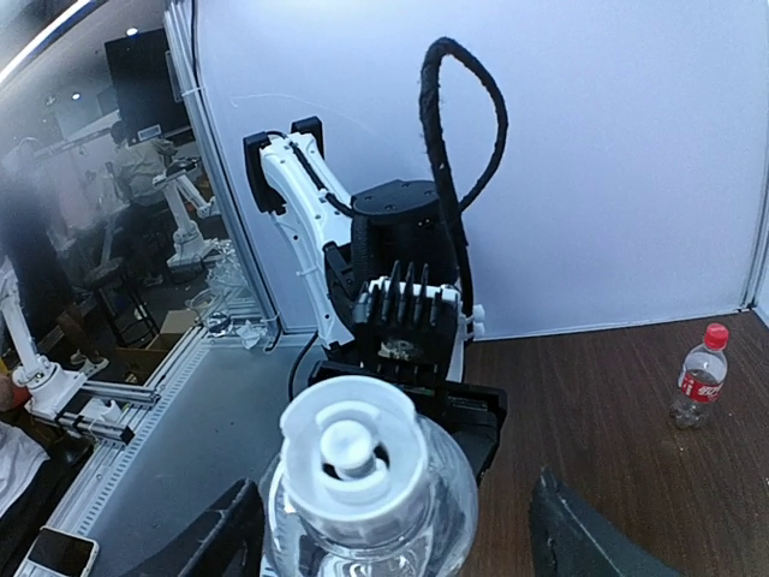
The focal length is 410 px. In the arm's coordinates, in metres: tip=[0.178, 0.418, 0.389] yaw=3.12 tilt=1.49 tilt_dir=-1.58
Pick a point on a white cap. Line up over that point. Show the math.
White cap: at (353, 453)
Going straight down, the gripper lands at: (396, 504)
Offset right in the picture ≈ -0.004 m
Offset up in the picture ≈ -0.005 m, ignoring height (the point only appears above the landing spot because of the viewpoint)
Picture right, in the arm's axes = (cos(yaw), sin(yaw)) = (cos(3.12), sin(3.12)) = (-1.000, 0.022)
Picture up, in the arm's axes = (-sin(yaw), cos(yaw)) = (-0.022, -1.000)
Move = offset right · picture right + offset up · picture up = -0.004 · (-1.000, 0.022) + (-0.005) · (-0.022, -1.000) = (0.004, 0.005) m
Target = tip + move = (0.178, 0.418) + (0.004, 0.005) = (0.182, 0.423) m
Distance to move = √(0.004² + 0.005²) = 0.006 m
Lined up before moving (within 0.02 m)? 0.006 < 0.02, so yes
